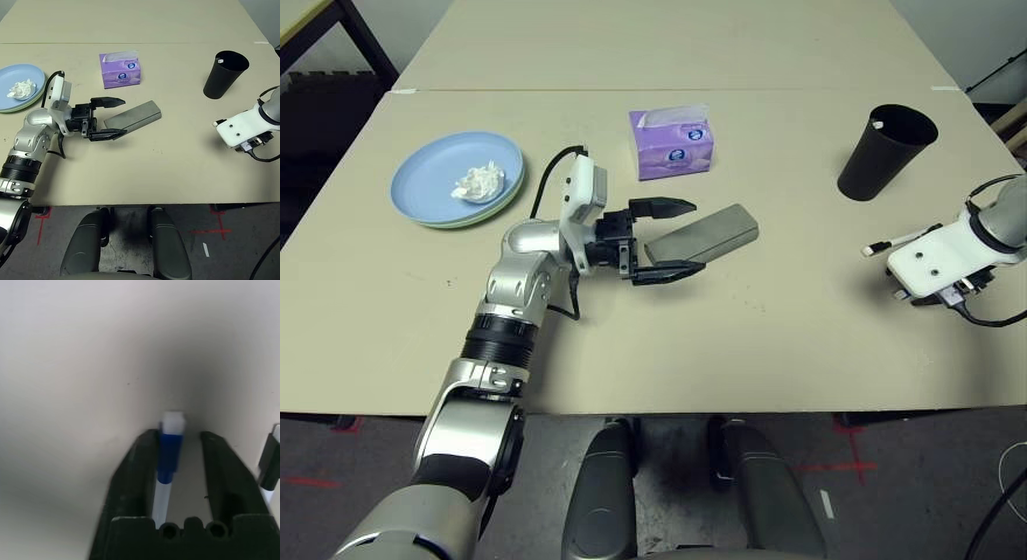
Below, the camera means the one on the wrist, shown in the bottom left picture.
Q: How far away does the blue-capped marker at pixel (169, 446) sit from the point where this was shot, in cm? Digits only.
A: 11.9
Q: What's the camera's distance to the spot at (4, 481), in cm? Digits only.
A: 15.2
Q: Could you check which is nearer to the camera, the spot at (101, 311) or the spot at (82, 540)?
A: spot at (101, 311)
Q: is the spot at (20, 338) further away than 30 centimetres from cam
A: no
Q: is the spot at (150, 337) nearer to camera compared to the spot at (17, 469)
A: yes
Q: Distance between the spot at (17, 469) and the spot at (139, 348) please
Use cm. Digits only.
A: 10.7
